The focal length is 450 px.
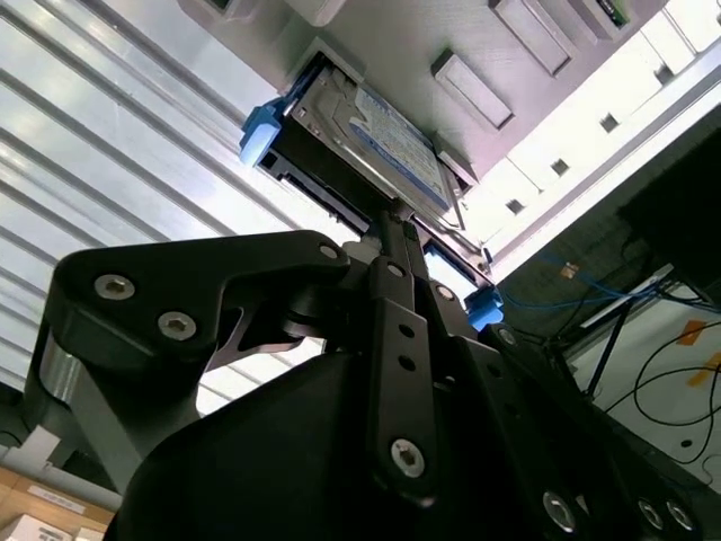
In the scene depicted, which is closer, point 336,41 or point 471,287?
point 471,287

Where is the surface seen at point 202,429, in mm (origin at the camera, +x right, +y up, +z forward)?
(-22, -23, 63)

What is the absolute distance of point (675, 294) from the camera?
45.59 inches

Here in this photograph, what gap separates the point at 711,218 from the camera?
1.042 metres

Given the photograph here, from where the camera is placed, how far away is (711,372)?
4.347ft

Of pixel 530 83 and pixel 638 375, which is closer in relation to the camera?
pixel 530 83

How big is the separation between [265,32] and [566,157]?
21.3 centimetres

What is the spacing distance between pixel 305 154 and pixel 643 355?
1.451 metres

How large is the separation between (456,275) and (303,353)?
26.6cm

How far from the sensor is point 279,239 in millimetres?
109

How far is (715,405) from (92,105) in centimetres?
179.3

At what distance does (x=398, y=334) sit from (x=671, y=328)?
1441 millimetres

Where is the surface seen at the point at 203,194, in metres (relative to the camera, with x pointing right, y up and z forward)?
(-0.115, 0.054, 0.328)

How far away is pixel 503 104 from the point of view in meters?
0.272

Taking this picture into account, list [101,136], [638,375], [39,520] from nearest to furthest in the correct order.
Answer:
[101,136] < [39,520] < [638,375]

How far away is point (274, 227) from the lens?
34.1 cm

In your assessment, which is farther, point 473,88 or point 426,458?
point 473,88

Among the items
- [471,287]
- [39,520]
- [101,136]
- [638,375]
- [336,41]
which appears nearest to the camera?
[471,287]

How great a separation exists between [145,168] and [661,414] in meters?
1.677

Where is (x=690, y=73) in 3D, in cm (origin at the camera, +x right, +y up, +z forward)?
(20.5, 12.0, 27.3)

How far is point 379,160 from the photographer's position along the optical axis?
175mm

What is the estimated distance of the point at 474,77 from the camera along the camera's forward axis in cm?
26.4

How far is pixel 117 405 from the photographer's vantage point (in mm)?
70
